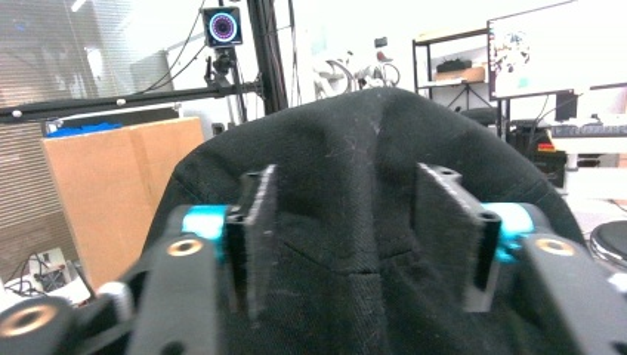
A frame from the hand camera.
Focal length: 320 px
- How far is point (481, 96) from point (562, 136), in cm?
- 197.6 centimeters or so.
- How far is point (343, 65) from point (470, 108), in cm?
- 128.5 centimeters or so.
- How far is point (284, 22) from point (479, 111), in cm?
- 219.6 centimeters or so.
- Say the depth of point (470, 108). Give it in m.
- I'd say 3.065 meters.
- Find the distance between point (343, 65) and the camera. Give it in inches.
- Depth: 118.4 inches.
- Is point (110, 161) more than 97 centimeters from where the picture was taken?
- Yep
